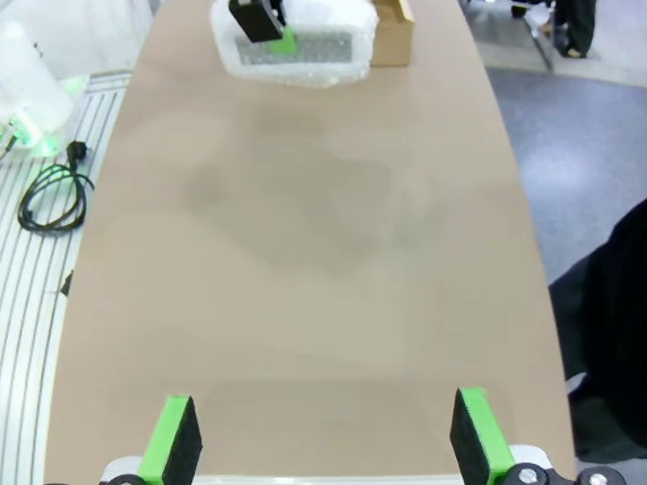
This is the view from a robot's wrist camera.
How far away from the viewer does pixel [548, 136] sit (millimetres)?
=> Approx. 1868 mm
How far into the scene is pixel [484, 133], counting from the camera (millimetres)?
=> Approx. 671 mm
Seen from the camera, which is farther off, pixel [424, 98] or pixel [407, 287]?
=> Pixel [424, 98]
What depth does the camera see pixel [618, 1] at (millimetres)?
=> Approx. 2610 mm
